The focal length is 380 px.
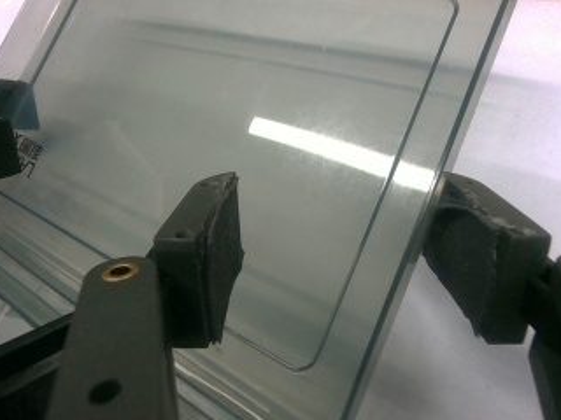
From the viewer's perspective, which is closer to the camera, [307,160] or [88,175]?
[307,160]

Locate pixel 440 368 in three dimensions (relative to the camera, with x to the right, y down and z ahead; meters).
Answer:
(0.045, 0.045, 0.104)

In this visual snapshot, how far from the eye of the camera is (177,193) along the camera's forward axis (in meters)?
0.165

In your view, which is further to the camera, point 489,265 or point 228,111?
point 228,111

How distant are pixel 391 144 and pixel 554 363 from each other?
0.076 meters

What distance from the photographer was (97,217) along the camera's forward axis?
0.581 feet

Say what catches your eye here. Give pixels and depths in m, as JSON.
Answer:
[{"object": "lid", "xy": [269, 105], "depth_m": 0.161}]

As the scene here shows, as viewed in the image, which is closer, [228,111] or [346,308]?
[346,308]

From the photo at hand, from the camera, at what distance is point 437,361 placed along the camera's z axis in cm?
10.5

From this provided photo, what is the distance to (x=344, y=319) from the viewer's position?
0.334ft

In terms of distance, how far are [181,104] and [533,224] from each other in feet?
0.513

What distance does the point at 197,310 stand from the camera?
0.076 metres

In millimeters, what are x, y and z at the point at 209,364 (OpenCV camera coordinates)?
(-21, 47, 118)

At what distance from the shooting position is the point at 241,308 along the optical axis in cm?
12.2

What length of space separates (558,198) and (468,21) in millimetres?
69

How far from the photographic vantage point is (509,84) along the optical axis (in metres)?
0.126

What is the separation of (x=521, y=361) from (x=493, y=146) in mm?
66

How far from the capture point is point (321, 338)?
0.102 m
